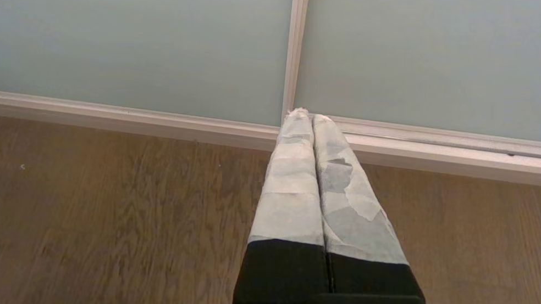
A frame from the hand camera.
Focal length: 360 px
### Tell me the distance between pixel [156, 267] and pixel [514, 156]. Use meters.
0.742 m

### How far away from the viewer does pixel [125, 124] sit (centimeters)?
74.7 cm

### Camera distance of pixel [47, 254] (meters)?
0.653 m

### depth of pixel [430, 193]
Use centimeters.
71.1 cm

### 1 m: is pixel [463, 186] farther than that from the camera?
No

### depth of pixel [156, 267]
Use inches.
25.3 in

